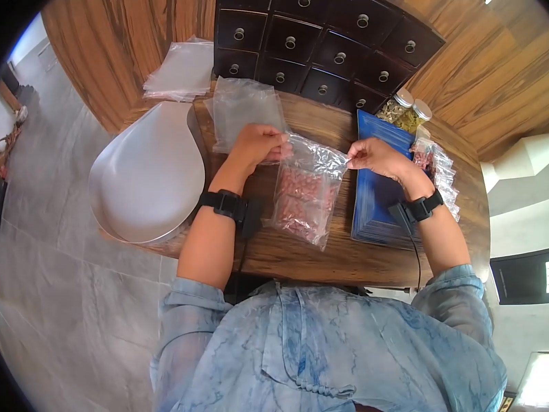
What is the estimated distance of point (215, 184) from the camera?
0.31m

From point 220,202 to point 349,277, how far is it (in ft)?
0.88

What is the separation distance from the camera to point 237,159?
31.0 cm

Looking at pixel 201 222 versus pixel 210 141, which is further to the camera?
pixel 210 141

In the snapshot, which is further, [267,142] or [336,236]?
[336,236]

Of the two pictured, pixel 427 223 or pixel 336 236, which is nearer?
pixel 427 223

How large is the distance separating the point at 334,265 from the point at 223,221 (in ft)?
0.71

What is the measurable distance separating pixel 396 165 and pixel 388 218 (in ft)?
0.49

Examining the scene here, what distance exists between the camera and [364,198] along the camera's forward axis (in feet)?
1.28

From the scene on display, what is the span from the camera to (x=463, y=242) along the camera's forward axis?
0.24 meters

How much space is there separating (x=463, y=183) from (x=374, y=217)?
17.59 inches

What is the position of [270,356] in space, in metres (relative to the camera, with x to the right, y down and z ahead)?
(-0.007, 0.146, 0.169)

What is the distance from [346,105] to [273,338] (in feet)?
1.65

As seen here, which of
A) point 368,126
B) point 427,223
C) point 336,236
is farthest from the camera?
point 368,126

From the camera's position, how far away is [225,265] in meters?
0.31

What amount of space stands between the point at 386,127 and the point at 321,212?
0.31 m

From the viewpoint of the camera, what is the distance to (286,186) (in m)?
0.36

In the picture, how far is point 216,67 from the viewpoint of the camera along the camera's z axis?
0.39 meters

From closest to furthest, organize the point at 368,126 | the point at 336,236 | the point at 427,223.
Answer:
the point at 427,223 < the point at 336,236 < the point at 368,126

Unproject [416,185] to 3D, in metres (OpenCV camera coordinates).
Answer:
(0.222, -0.035, 0.277)

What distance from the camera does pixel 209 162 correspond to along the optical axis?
36.7 cm

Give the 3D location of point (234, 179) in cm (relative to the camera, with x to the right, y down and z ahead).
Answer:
(-6.0, -4.0, 30.8)

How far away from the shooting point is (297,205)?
356 mm
